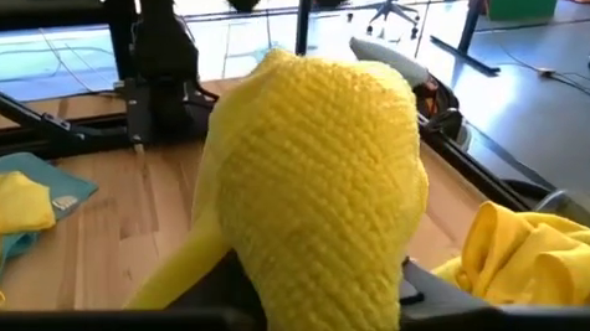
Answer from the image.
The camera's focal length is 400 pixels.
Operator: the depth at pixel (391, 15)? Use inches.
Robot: 152.3 inches
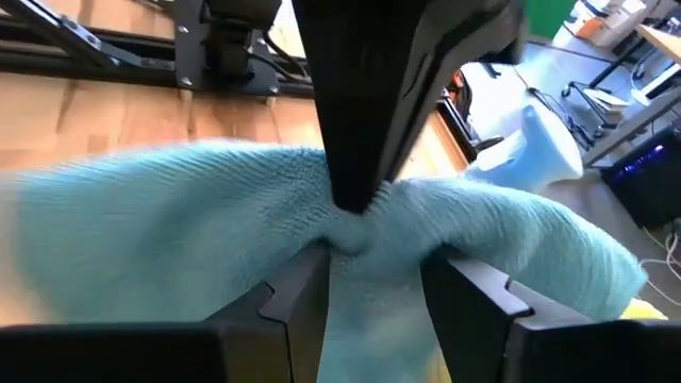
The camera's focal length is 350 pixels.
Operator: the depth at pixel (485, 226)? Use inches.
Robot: 3.9 inches
